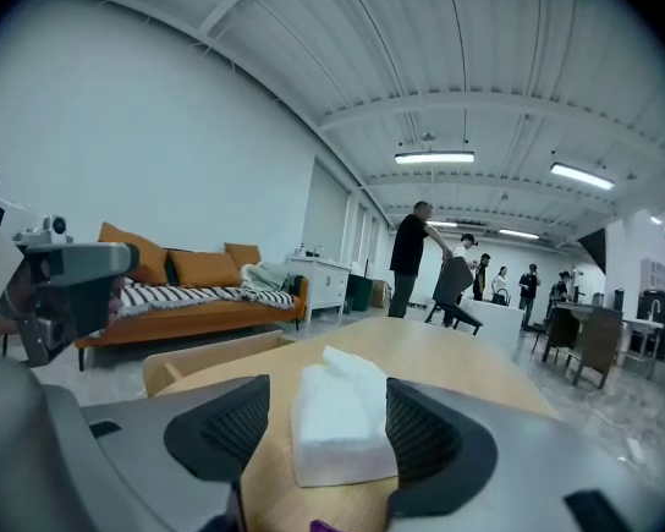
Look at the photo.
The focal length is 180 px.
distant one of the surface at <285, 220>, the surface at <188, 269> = surface at <285, 220>
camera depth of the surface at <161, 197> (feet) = 3.7
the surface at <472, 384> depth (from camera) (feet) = 0.8
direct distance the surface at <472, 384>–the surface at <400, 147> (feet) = 11.6
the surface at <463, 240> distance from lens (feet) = 9.3
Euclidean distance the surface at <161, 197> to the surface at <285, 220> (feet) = 4.7
